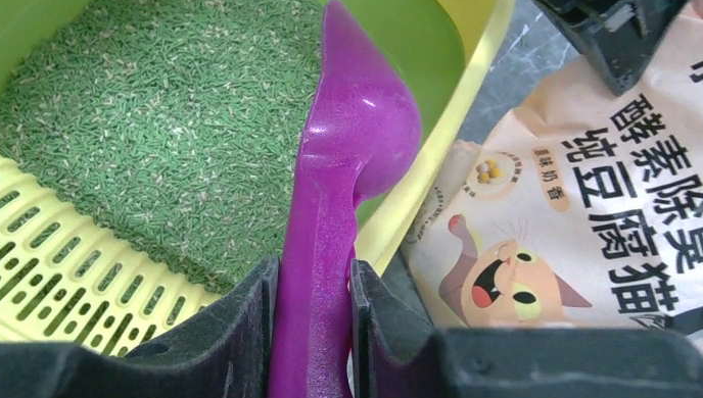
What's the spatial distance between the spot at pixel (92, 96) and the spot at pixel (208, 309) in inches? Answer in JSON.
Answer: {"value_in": 10.1}
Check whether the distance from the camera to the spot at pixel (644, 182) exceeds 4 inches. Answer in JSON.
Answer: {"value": true}
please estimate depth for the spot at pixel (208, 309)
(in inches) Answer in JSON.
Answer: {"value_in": 4.0}
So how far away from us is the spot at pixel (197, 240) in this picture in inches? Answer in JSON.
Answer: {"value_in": 11.6}
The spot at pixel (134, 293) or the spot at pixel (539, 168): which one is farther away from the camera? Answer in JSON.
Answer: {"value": "spot at pixel (539, 168)"}
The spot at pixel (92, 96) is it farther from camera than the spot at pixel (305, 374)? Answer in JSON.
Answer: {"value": true}
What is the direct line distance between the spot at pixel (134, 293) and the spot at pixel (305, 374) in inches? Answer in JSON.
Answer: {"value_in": 5.6}
